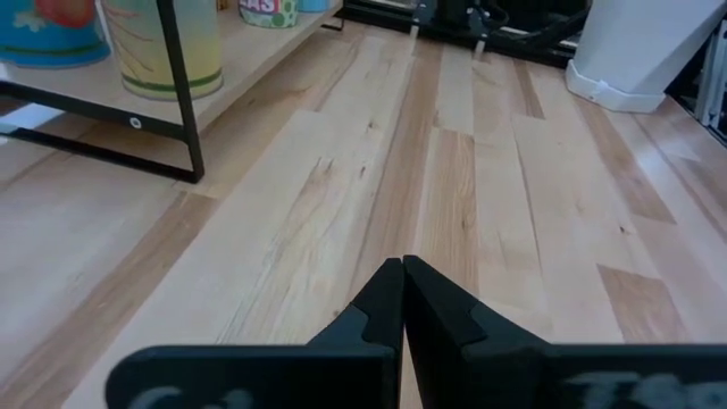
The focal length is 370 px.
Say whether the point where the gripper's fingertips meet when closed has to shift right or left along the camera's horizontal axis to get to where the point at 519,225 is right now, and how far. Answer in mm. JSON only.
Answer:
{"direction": "right", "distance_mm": 106}

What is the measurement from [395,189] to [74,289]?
0.683 ft

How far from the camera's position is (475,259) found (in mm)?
245

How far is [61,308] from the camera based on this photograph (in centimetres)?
17.8

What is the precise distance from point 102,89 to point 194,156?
0.078 metres

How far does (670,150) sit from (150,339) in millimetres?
534

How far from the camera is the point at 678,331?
0.226 meters

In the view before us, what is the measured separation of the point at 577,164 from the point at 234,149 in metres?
0.323

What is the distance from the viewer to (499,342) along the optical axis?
58 mm

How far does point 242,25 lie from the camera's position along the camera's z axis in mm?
378

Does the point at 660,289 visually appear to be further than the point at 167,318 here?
Yes

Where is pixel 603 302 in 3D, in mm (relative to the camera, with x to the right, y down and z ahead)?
(152, 61, 234)

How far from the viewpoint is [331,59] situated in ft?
1.521

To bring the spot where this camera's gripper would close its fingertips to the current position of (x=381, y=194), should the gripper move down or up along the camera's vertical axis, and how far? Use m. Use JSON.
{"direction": "up", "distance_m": 0.029}

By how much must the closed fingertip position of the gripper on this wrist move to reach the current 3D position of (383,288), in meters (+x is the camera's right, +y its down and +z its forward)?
(-0.007, -0.001, -0.028)

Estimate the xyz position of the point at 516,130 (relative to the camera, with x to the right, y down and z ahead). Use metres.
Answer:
(0.162, -0.085, 0.399)

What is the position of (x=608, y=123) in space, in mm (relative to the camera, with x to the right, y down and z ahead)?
(298, -105, 451)

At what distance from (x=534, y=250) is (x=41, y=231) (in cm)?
31.1

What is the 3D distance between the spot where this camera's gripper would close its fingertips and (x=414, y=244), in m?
0.139

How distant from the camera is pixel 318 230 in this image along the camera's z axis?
0.799ft

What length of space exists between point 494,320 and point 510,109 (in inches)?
16.50

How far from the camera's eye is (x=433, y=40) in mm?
587

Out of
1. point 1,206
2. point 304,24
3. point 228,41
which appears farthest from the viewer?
point 304,24

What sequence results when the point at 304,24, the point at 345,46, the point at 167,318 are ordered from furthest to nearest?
the point at 345,46 → the point at 304,24 → the point at 167,318

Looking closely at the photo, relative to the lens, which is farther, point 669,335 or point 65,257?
point 669,335

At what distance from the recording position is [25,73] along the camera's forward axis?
24.5cm

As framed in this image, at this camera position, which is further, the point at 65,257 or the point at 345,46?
the point at 345,46
